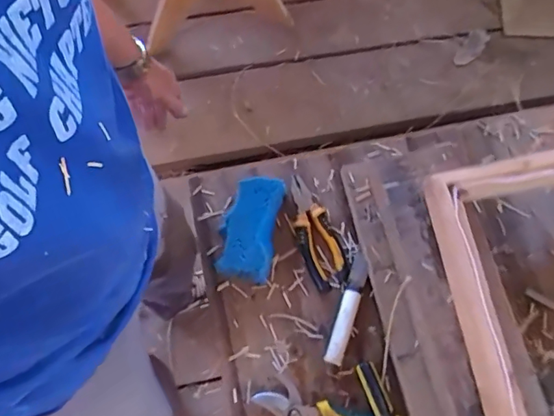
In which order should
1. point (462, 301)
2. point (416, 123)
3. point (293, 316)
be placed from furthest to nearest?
point (416, 123)
point (293, 316)
point (462, 301)

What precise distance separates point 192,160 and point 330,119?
407mm

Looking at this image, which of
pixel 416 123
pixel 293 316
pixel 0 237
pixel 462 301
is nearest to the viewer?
pixel 0 237

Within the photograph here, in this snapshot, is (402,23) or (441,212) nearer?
(441,212)

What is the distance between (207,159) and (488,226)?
89.5 cm

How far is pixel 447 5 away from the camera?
136.8 centimetres

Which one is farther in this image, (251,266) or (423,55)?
(423,55)

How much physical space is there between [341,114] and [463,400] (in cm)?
99.6

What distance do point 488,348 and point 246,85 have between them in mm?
1110

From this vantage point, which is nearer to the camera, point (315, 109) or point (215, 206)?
point (215, 206)

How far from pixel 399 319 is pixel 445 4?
1.069m

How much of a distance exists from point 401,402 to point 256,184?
33.1 centimetres

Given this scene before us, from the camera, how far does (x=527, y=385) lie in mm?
573

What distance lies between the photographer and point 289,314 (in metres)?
0.656

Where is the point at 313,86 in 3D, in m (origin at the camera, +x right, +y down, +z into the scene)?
(0.107, -0.354, 1.459)

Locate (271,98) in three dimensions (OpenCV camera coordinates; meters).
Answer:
(-0.014, -0.317, 1.454)

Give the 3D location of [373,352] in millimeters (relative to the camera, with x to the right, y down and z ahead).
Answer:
(126, 189, 644)

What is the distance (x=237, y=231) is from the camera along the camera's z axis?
2.062ft

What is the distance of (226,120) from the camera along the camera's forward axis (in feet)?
4.767

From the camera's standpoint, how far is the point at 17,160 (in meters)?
0.262

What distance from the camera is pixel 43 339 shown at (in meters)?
0.387

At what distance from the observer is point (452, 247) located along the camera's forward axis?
583 millimetres

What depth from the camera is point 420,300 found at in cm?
59.0
